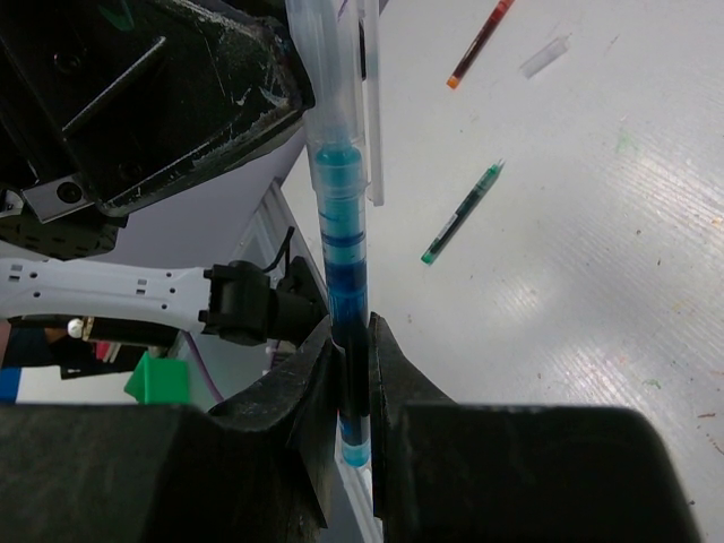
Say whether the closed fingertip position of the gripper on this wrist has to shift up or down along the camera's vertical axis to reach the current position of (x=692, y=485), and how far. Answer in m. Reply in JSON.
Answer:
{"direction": "down", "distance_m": 0.108}

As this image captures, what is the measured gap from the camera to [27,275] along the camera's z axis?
40.4 cm

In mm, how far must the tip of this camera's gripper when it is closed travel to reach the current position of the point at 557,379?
241

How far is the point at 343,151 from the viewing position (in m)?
0.08

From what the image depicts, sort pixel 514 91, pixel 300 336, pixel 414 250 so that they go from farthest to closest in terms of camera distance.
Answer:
pixel 300 336, pixel 414 250, pixel 514 91

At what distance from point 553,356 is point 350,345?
0.27 meters

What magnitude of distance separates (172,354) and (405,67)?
772 millimetres

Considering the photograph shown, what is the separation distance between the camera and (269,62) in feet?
0.23

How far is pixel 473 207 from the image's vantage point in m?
0.43

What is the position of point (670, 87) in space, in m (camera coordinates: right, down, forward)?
(0.213, -0.129, 0.313)

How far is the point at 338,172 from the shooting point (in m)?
0.09

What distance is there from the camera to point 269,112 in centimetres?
7.5

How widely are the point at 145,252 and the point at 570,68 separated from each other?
695 millimetres

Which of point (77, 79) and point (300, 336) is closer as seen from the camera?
point (77, 79)

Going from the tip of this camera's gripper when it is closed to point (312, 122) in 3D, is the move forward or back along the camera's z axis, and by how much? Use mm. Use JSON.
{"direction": "back", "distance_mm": 68}

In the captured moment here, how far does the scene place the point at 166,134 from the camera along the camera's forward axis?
10.1cm

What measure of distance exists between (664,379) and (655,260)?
0.08 metres

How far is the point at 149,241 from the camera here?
2.473ft

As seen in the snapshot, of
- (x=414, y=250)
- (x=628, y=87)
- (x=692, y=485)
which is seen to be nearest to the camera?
(x=692, y=485)

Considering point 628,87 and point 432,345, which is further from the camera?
point 432,345

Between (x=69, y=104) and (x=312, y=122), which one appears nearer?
(x=312, y=122)

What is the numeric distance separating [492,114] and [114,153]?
387 millimetres

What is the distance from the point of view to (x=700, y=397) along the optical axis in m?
0.26

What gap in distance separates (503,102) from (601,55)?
91 mm

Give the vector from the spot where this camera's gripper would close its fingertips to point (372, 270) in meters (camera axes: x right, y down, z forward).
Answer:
(0.008, -0.016, 0.374)

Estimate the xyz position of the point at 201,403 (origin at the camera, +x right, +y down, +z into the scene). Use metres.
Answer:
(-0.305, 0.242, 0.798)

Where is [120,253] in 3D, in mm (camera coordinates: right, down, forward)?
(-423, -26, 746)
